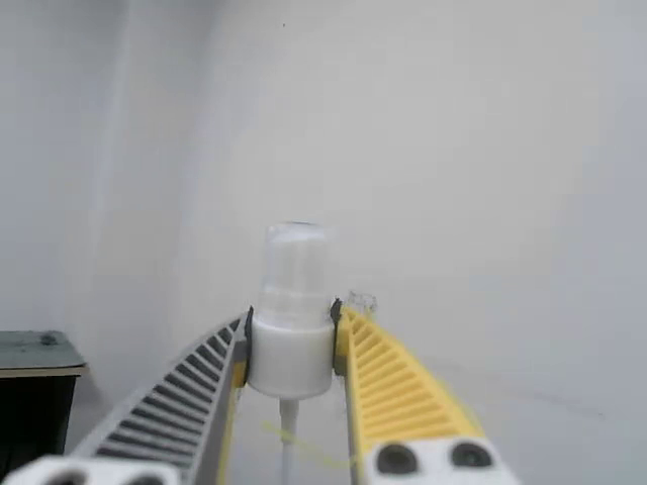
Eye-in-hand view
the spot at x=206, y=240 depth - 108.7 centimeters
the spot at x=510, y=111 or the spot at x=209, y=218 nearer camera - The spot at x=510, y=111
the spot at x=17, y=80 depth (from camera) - 115.7 centimeters
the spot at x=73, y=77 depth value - 119.4 centimeters
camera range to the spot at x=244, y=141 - 102.4 centimeters
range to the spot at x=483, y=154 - 62.2 centimeters
